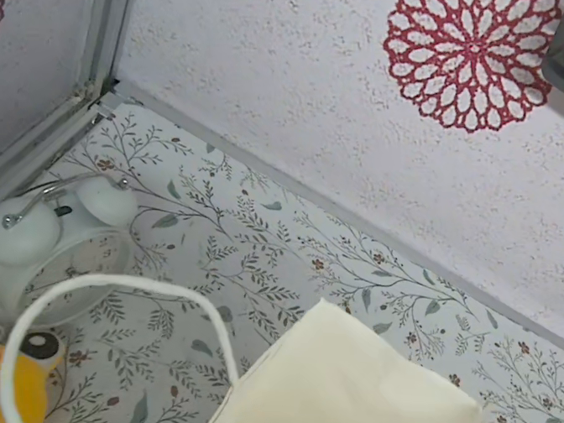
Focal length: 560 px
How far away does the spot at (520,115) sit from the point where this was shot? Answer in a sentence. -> I'd estimate 637 millimeters.
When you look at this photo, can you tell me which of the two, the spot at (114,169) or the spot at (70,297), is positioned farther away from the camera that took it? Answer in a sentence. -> The spot at (114,169) sits farther back.
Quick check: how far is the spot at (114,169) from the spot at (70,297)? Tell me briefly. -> Straight line: 178 millimeters.
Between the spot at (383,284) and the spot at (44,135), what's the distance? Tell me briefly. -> 418 millimeters
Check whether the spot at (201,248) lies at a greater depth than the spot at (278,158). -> No.
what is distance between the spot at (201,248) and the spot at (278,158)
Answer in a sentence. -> They're about 194 millimeters apart.
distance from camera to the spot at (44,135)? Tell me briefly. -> 703 millimeters or so.
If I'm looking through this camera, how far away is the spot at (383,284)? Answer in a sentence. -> That's 720 millimeters.
